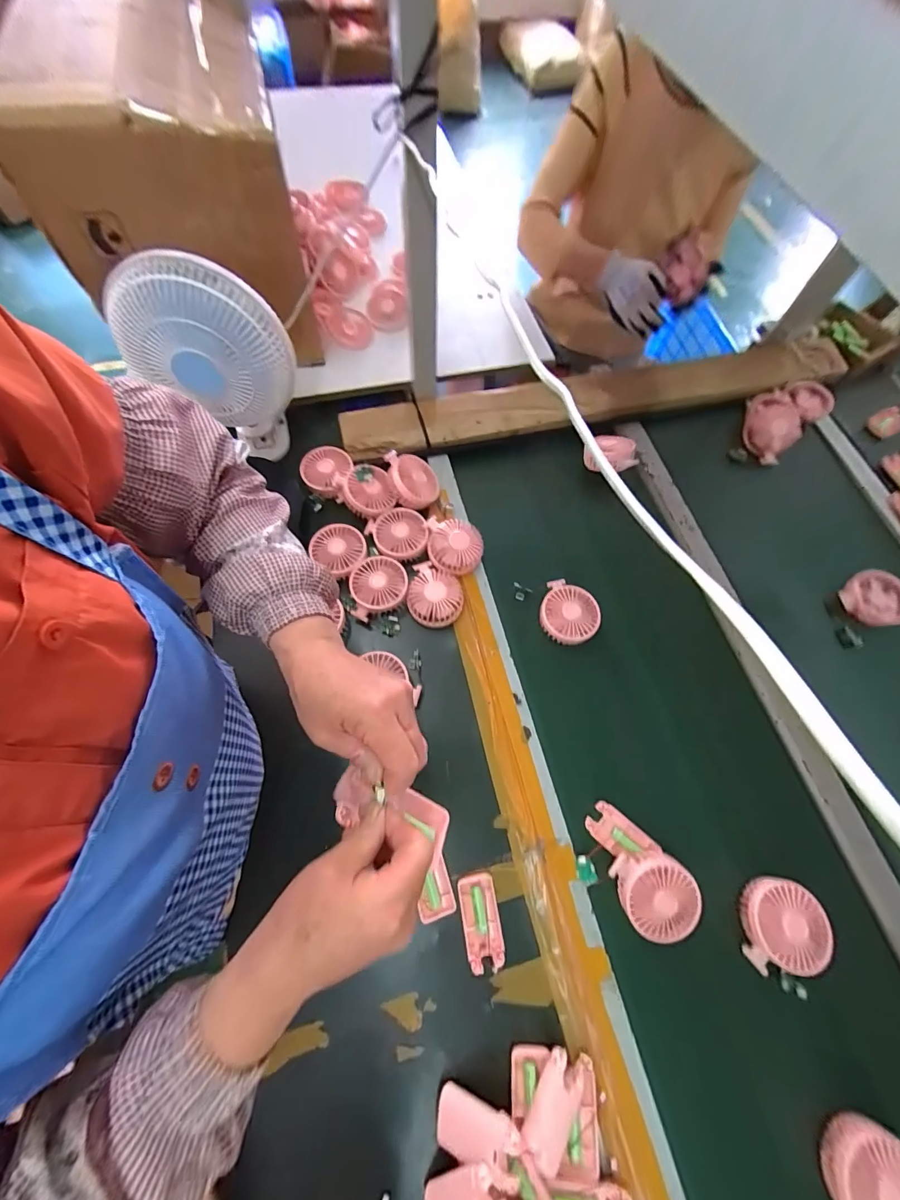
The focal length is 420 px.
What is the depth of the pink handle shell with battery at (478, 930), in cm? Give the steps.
Edge pixels: (476, 872), (494, 973)
True size ≈ 12.7 cm
Apparent size = √((494 − 476)² + (973 − 872)²) = 103 px
Depth = focal length × true size / apparent size = 420 × 12.7 / 103 = 51.8 cm
